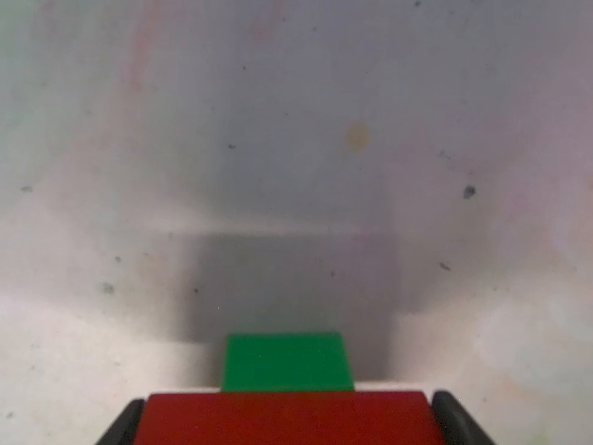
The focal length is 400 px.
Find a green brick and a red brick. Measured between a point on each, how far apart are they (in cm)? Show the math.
Green brick: at (287, 363), depth ≈ 10.4 cm
Red brick: at (283, 424), depth ≈ 8.1 cm
Gap across the image ≈ 0.2 cm
Depth gap = 10.4 - 8.1 = 2.3 cm
Distance = √(gap across the image² + depth gap²) = √(0.2² + 2.3²) = 2.3 cm
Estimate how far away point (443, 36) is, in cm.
9.1
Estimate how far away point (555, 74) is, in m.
0.10
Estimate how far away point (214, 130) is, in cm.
9.4
